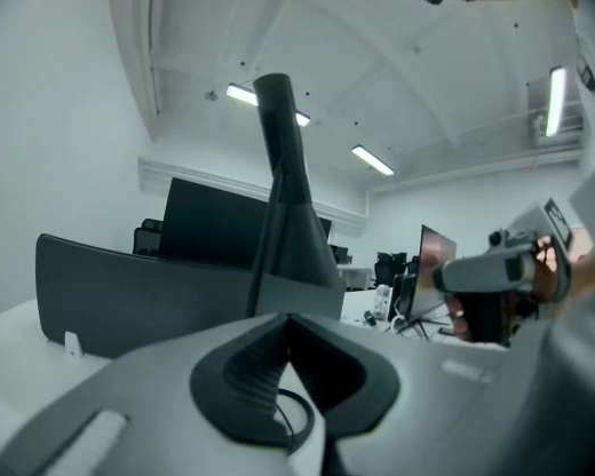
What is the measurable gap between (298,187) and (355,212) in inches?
186.21

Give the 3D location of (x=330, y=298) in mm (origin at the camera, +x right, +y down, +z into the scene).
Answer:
(99, 181, 504)

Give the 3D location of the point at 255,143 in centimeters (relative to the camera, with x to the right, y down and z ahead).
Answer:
(-85.7, -199.1, 327.5)

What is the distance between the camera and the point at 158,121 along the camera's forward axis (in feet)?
7.38

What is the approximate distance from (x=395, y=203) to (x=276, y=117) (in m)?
4.84

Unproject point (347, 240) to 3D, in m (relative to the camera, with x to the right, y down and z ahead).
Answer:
(1.418, 0.083, 4.844)

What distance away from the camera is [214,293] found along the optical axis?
14.02 inches

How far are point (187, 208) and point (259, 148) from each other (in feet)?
11.27

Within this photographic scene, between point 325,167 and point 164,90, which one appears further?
point 325,167

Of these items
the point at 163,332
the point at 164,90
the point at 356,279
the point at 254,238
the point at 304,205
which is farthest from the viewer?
the point at 356,279

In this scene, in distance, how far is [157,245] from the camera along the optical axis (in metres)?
1.99

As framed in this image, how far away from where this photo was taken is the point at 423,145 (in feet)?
9.83

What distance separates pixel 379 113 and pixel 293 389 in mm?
3638

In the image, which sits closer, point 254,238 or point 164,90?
point 254,238

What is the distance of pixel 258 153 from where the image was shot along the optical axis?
3.31m

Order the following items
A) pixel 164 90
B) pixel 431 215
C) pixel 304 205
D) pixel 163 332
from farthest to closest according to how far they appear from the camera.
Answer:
pixel 431 215 > pixel 164 90 > pixel 163 332 > pixel 304 205

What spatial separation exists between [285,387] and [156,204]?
347.3 centimetres

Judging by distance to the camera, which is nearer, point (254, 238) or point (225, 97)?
point (254, 238)

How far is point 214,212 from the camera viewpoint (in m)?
0.49

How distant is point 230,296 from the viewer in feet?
1.23

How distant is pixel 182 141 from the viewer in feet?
8.31

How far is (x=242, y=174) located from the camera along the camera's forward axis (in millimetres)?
3154

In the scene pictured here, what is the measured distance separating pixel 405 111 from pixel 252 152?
2977 millimetres
